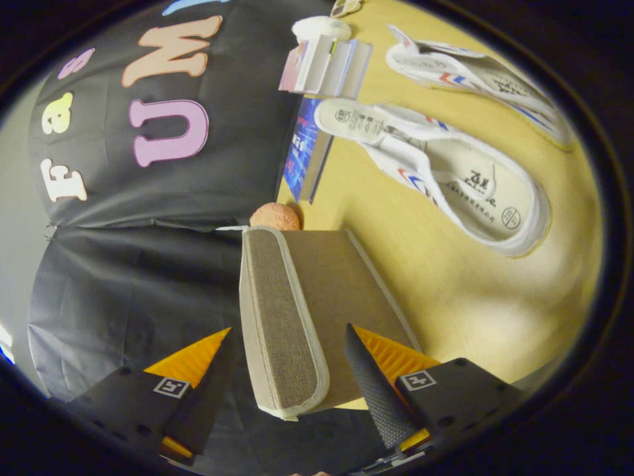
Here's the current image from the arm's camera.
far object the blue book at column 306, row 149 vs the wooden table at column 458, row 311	The blue book
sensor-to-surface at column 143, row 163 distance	23in
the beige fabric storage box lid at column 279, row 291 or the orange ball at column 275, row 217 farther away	The orange ball
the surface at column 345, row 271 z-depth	11in
